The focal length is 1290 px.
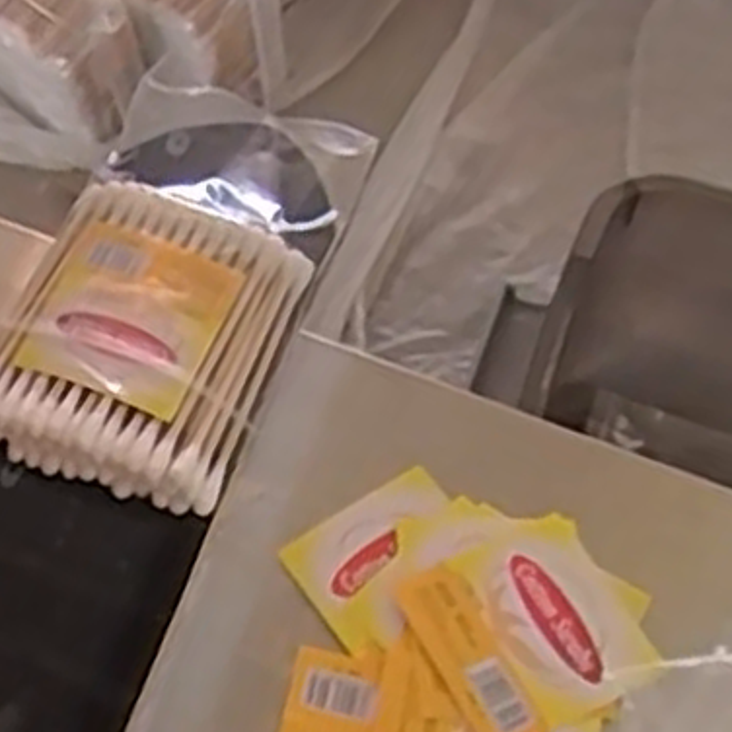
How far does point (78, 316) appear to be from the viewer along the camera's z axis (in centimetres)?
28.7

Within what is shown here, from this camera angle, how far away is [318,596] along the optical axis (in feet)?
0.894

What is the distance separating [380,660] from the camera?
265 millimetres

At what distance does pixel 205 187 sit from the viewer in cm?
31.7

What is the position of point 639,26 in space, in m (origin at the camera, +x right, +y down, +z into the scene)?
(0.203, -0.257, 1.007)

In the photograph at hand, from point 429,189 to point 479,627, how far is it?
660mm

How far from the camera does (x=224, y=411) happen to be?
0.283m

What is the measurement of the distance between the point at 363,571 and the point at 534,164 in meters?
0.686

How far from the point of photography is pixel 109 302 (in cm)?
28.9

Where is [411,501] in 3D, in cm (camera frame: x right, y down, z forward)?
(0.9, 2.9, 28.8)

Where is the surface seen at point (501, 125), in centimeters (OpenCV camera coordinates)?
(9.5, -17.4, 95.2)

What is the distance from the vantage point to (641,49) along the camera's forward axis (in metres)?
0.994

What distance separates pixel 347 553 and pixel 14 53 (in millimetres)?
637

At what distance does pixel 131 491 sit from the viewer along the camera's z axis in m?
0.275

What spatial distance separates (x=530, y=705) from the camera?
26.5 cm
